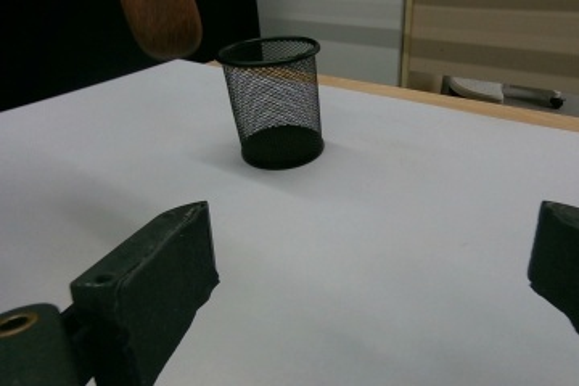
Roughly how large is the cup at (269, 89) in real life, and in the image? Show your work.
Real size ≈ 12.4 cm
Endpoints: (267, 37), (274, 167)
Apparent size = √((274 − 267)² + (167 − 37)²) = 130 px
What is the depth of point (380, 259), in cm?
23.1
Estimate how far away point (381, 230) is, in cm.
25.3
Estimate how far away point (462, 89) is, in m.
1.895
